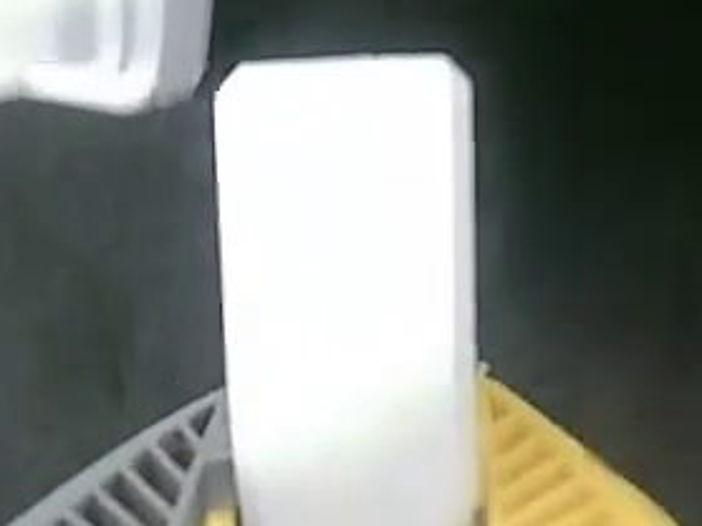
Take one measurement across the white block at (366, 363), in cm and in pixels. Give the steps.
Actual span ≈ 2.3 cm
Endpoints: (228, 366), (476, 361)
Span in the image = √((476 − 228)² + (366 − 361)²) = 248 px
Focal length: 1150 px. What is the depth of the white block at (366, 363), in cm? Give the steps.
Distance from the camera = focal length × actual span / span in the image = 1150 × 2.3 / 248 = 10.7 cm
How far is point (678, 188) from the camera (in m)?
0.145
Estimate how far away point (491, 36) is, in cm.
14.6
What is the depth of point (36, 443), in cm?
17.3
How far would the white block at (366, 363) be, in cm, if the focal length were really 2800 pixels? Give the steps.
Distance from the camera = focal length × actual span / span in the image = 2800 × 2.3 / 248 = 26.0 cm
